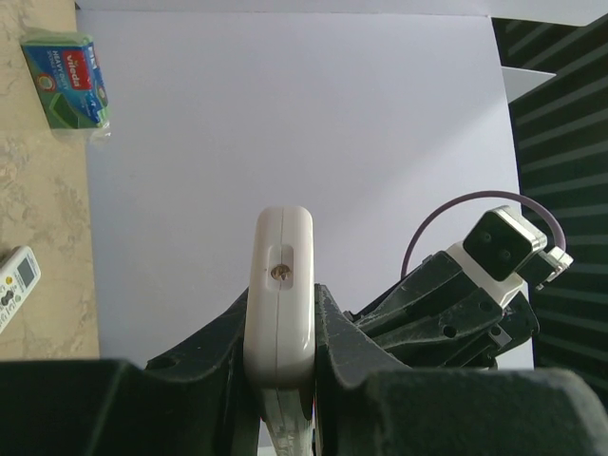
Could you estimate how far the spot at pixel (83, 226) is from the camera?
about 64.3 centimeters
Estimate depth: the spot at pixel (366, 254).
about 80.5 centimeters
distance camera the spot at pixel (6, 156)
about 44.2 centimeters
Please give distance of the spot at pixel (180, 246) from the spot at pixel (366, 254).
about 38.8 centimeters
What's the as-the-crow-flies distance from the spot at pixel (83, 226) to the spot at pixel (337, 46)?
about 64.3 centimeters
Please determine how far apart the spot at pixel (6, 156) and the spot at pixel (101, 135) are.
about 16.8 centimeters
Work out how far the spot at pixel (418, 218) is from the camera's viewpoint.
about 83.0 centimeters
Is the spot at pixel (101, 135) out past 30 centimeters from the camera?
yep
